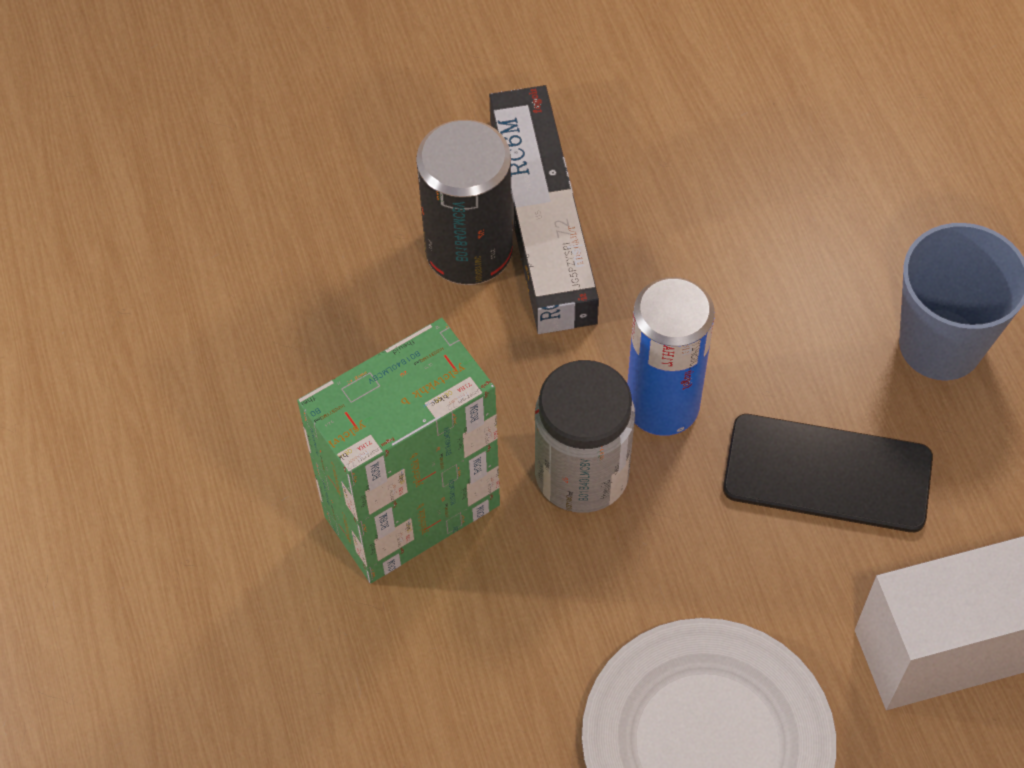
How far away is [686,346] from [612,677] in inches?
8.76

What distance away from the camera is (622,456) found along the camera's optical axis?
4.017 feet

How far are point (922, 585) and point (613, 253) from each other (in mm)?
372

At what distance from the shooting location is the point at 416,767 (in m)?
1.191

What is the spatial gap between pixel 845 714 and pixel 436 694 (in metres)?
0.269

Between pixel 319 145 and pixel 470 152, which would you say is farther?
pixel 319 145

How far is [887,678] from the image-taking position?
46.68 inches

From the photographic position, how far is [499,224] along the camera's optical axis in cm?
131.8

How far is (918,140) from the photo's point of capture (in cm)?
143.4

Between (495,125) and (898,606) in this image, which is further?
(495,125)

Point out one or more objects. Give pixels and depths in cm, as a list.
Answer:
- phone (829, 473): 128.3 cm
- can (669, 354): 120.5 cm

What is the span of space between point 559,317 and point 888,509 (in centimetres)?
27.1

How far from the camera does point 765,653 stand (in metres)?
1.214

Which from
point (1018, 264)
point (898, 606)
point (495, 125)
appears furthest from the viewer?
point (495, 125)

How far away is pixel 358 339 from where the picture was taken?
4.433 ft

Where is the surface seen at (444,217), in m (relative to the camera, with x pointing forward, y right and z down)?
(1.297, -0.048, -0.118)

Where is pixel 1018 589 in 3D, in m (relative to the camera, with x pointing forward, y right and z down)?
(1.149, 0.317, 0.129)

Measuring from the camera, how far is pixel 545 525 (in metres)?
1.275
